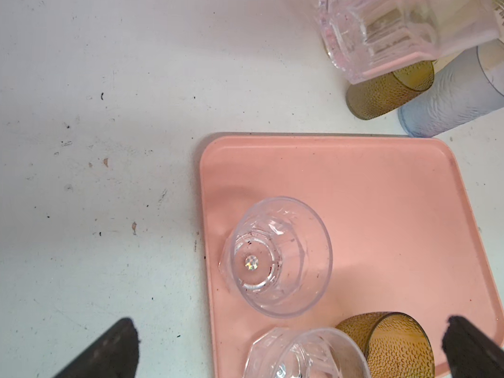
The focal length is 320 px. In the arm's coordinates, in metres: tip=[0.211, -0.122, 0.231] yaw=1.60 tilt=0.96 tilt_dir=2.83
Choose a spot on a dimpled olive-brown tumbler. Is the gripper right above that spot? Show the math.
Dimpled olive-brown tumbler: at (390, 338)
Spot straight below the gripper: (182, 317)
Offset right in the picture ≈ 0.157 m
Offset up in the picture ≈ -0.015 m
Picture right, in the arm's axes = (cos(yaw), sin(yaw)) = (cos(1.60), sin(1.60)) = (-0.029, 1.000)
Picture up, in the arm's axes = (-sin(yaw), cos(yaw)) = (-1.000, -0.029)
Move = offset right · picture right + offset up · picture up = 0.157 · (-0.029, 1.000) + (-0.015) · (-1.000, -0.029) = (0.010, 0.157) m
Target = tip + move = (0.211, -0.122) + (0.010, 0.157) = (0.221, 0.035) m
Length of the move = √(0.010² + 0.157²) = 0.157 m
Lined up (within 0.02 m)? 0.157 ≥ 0.02, so no
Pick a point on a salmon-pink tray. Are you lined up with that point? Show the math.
Salmon-pink tray: at (384, 187)
Spot straight below the gripper: (182, 317)
Offset right in the picture ≈ 0.235 m
Offset up in the picture ≈ 0.141 m
Picture right, in the arm's axes = (cos(yaw), sin(yaw)) = (cos(1.60), sin(1.60)) = (-0.029, 1.000)
Picture up, in the arm's axes = (-sin(yaw), cos(yaw)) = (-1.000, -0.029)
Move = offset right · picture right + offset up · picture up = 0.235 · (-0.029, 1.000) + 0.141 · (-1.000, -0.029) = (-0.148, 0.231) m
Target = tip + move = (0.211, -0.122) + (-0.148, 0.231) = (0.063, 0.109) m
Length of the move = √((-0.148)² + 0.231²) = 0.274 m
Lined up (within 0.02 m)? 0.274 ≥ 0.02, so no
